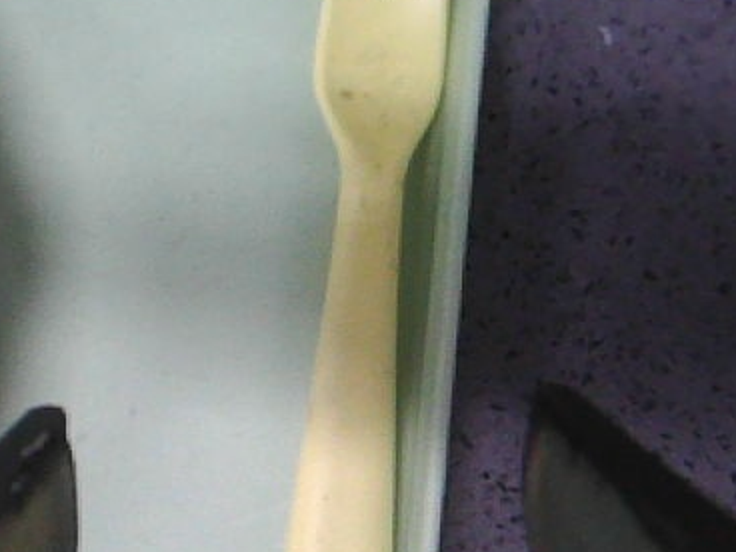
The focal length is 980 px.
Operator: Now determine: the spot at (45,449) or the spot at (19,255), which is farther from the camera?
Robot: The spot at (19,255).
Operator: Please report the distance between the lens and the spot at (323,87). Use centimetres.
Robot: 19.3 centimetres.
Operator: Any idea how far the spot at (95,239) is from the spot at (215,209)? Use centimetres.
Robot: 2.5 centimetres.
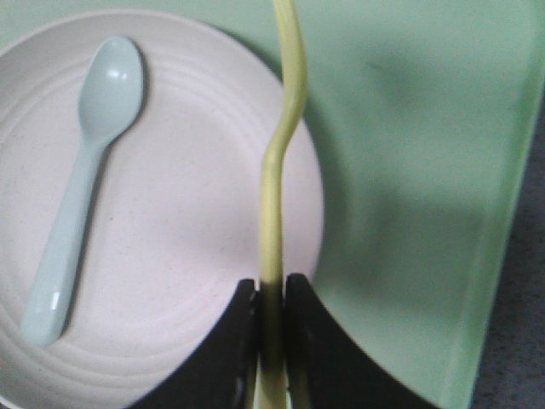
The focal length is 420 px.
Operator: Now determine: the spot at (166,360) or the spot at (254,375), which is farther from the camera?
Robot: The spot at (166,360).
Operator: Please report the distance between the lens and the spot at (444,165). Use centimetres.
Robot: 21.9 centimetres.
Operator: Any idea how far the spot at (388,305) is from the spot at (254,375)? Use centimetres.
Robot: 14.5 centimetres.
